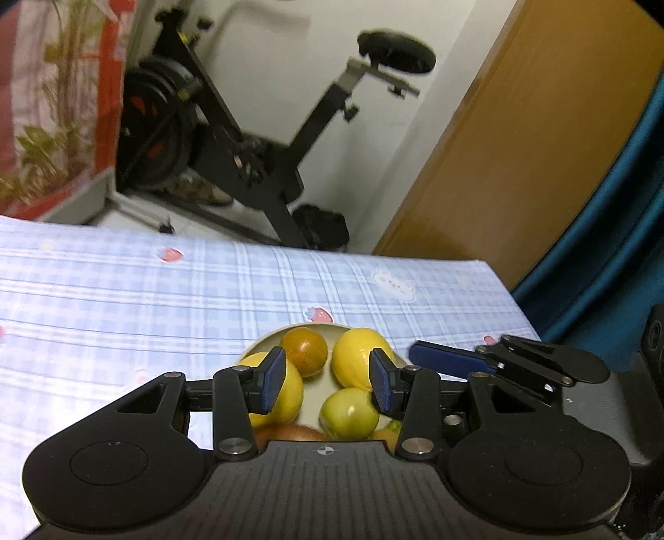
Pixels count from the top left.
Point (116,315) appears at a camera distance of 23 cm.
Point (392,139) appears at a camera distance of 104 cm.
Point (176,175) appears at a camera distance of 93 cm.
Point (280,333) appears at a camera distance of 26 cm.
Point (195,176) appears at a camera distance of 111 cm.
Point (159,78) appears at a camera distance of 69 cm.
